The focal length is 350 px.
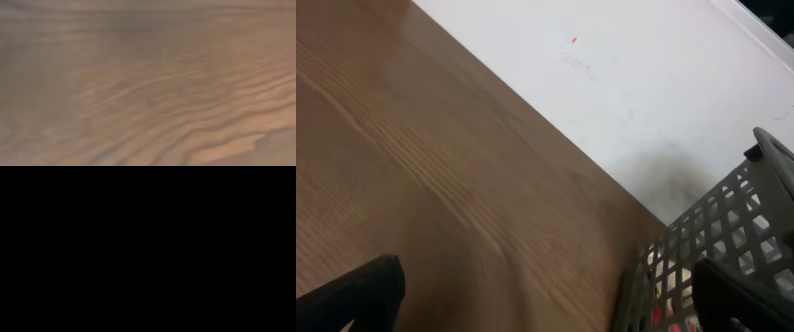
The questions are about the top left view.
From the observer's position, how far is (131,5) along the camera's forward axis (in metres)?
0.50

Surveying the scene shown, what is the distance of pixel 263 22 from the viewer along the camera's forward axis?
21.43 inches

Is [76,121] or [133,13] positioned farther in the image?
[133,13]

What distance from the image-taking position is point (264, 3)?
1.822ft

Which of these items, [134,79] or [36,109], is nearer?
[36,109]

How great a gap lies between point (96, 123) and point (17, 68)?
0.12 m

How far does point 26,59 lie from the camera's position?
1.447 feet

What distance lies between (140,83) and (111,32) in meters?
0.08

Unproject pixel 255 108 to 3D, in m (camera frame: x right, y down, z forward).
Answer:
(0.150, 0.036, 0.496)

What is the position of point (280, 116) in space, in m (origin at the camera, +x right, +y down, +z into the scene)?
(0.188, 0.047, 0.502)

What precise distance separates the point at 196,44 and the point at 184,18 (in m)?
0.04

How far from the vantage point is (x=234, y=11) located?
53.8 cm

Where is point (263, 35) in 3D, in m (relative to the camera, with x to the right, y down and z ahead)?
(0.172, -0.072, 0.537)

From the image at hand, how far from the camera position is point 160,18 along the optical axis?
50.4cm

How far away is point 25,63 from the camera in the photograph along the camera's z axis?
440mm

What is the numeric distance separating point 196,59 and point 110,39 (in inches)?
4.88

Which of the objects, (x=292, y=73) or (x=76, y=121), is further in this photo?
(x=292, y=73)

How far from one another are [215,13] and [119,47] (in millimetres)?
158

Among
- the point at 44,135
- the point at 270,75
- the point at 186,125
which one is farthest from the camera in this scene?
the point at 270,75

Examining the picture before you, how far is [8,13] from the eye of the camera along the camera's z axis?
454 mm

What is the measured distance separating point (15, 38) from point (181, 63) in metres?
0.22

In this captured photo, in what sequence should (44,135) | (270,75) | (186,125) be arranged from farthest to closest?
(270,75) → (186,125) → (44,135)

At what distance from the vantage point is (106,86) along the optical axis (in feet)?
1.49
